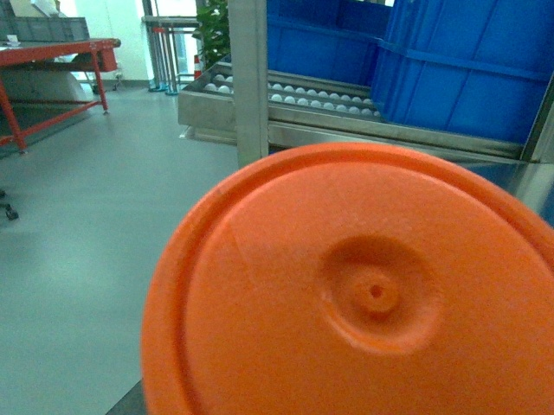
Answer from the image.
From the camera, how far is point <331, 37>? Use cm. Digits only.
113.5
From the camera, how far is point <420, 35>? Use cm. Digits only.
72.1
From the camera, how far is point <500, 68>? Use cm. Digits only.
72.6
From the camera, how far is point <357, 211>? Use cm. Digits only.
7.5
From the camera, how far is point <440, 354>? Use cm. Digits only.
6.5
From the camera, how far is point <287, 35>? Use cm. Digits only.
112.4
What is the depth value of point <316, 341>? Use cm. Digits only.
6.7
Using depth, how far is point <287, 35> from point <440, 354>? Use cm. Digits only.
122.4
